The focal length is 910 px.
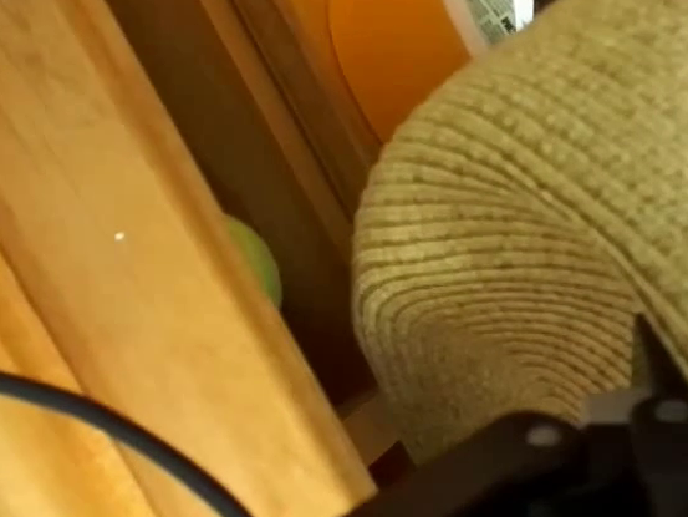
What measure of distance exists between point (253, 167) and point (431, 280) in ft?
0.616

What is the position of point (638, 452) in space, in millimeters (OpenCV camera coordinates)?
(38, 25, 112)

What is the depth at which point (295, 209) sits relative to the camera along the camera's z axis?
341 millimetres

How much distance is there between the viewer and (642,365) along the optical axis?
0.139m

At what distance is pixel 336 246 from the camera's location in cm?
34.1

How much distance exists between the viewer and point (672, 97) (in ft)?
0.453

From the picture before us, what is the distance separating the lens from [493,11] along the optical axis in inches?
13.59

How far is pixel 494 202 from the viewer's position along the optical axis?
0.152 m

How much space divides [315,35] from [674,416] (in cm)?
24.7

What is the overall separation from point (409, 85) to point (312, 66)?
3.5 centimetres

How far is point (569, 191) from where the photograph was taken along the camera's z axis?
14.2cm

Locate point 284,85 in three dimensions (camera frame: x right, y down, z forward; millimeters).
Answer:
(-20, -62, 341)

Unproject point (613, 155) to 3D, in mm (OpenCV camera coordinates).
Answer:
(42, -16, 139)

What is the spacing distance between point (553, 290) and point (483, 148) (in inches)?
1.06

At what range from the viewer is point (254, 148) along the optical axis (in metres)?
0.341

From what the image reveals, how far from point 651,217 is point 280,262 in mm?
221

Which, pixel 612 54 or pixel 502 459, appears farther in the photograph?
pixel 612 54

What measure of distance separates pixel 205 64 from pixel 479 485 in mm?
260

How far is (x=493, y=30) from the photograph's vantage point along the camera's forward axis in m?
0.340

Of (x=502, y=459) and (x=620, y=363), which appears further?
(x=620, y=363)
